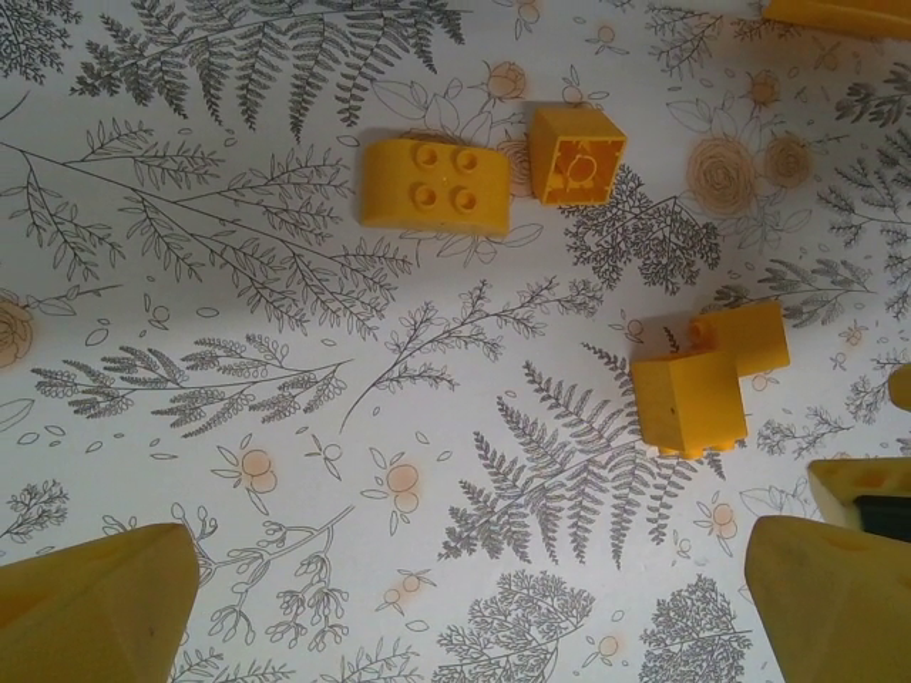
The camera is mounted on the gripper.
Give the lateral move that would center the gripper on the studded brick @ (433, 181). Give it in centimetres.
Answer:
Approximately 1.3 centimetres to the left.
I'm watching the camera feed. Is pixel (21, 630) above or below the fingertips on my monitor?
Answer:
In the image, pixel (21, 630) is below the fingertips.
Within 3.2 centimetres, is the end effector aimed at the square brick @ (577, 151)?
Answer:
no
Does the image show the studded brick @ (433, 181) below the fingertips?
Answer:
No.
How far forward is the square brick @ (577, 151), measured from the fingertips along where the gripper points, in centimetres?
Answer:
About 17.3 centimetres, forward only.
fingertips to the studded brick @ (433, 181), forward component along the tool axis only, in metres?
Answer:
0.154 metres along the approach axis.
